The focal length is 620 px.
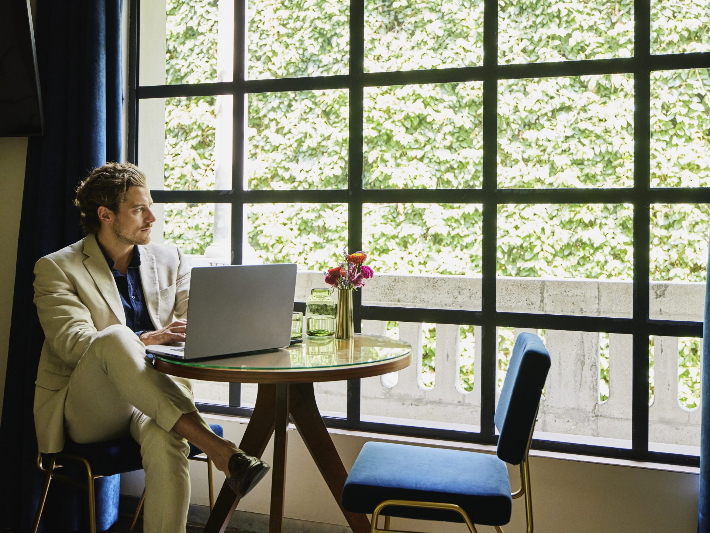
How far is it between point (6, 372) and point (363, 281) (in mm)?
1494

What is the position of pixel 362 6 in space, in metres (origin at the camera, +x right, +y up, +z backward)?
(0.03, 1.01, -2.42)

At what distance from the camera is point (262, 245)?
5.94 m

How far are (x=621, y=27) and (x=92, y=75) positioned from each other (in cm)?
485

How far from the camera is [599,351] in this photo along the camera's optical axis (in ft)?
11.0

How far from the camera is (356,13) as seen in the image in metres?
2.42

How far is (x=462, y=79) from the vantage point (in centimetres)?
226

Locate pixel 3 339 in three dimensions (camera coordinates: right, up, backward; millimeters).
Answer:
(-1463, -302, -2683)

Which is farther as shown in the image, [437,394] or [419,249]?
[419,249]

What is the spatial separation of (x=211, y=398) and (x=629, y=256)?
12.0 ft

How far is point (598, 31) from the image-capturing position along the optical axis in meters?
5.31

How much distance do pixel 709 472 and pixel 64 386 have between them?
196cm

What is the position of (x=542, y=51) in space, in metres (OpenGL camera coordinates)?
(1.69, 1.93, -5.52)

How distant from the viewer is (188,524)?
2.51 m

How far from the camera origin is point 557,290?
3603mm

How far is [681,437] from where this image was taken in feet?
11.1

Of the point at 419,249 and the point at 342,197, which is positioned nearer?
the point at 342,197

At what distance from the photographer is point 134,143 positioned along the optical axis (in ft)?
8.96

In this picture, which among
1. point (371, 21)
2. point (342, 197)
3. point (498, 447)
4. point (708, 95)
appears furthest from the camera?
point (371, 21)

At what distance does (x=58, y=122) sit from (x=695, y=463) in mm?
2645

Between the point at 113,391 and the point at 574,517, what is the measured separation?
5.04 ft

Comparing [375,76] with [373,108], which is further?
[373,108]

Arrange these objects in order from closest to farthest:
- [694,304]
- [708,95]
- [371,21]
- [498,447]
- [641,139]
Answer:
[498,447], [641,139], [694,304], [708,95], [371,21]
